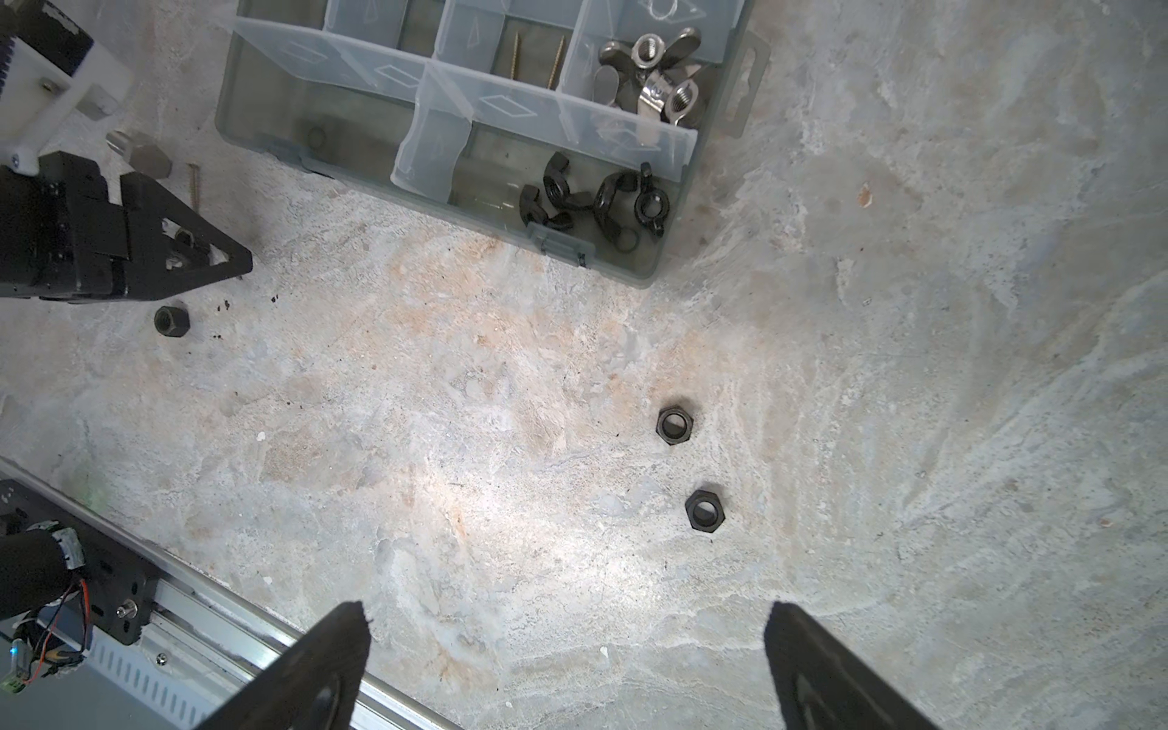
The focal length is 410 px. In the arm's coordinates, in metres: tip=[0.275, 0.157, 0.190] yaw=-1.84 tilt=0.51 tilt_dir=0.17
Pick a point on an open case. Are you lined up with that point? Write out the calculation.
Open case: at (271, 114)
Where the gripper would land: (622, 473)
Error right in the image ~ -0.243 m
Error up in the image ~ 0.235 m
Image right, in the arm's axes = (cos(yaw), sin(yaw)) = (cos(-1.84), sin(-1.84)) = (-0.266, -0.964)
Image up, in the arm's axes = (-sin(yaw), cos(yaw)) = (0.964, -0.266)
Move = error right * image right + error up * image up = -0.243 * (-0.266, -0.964) + 0.235 * (0.964, -0.266) = (0.291, 0.172) m
New position = tip + move = (0.275, 0.157) + (0.291, 0.172) = (0.566, 0.329) m
Length of the move = sqrt(0.291**2 + 0.172**2) = 0.338 m
Lined up (within 0.02 m)? 0.338 >= 0.02, so no
